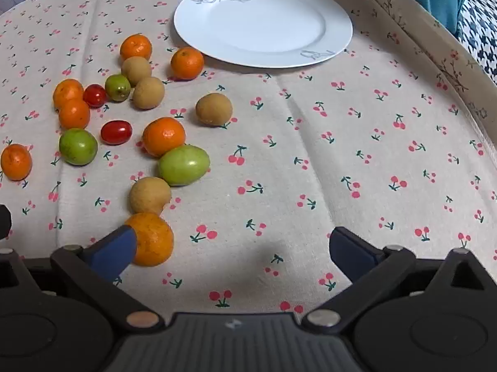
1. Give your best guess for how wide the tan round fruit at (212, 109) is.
2.9 cm.
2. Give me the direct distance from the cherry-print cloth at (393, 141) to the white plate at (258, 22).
20.0 cm.
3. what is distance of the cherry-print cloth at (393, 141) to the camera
23.7 cm.
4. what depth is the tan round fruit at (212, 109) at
23.5 cm.
